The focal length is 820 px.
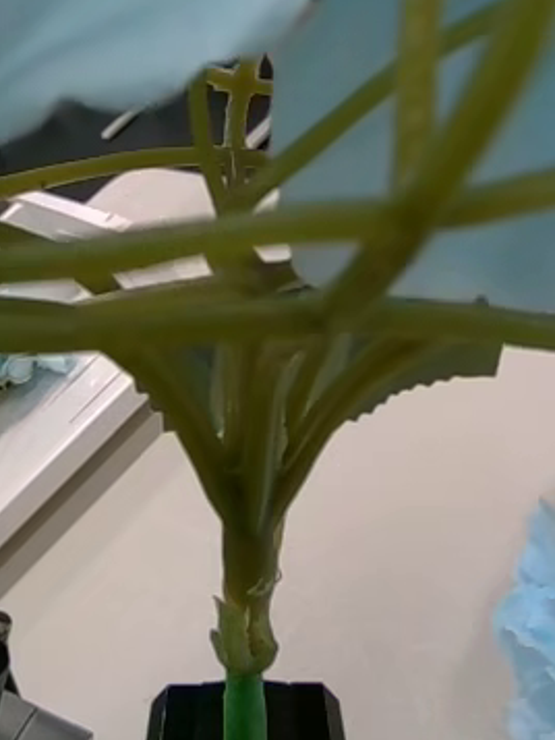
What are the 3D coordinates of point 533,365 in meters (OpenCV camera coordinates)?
(0.146, -0.003, 0.475)

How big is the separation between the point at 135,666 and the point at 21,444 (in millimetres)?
258

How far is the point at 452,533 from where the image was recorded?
1.406ft

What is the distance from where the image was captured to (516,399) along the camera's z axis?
0.467 metres

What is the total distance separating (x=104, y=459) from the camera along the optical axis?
2.031ft

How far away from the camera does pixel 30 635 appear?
530mm

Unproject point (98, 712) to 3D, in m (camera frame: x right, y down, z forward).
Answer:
(-0.100, 0.189, 0.461)

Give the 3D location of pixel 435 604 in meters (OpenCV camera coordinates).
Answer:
(0.076, 0.112, 0.407)

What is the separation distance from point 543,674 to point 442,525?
14.0 cm

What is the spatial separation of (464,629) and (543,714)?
3.68 inches

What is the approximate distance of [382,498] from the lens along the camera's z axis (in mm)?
465

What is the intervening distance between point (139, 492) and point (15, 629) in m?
0.119

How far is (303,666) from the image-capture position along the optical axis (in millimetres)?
419

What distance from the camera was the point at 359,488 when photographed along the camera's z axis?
48.0cm

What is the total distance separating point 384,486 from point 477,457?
0.054 meters

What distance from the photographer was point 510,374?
481 mm

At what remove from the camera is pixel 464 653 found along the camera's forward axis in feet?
1.258

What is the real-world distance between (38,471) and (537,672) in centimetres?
37.8
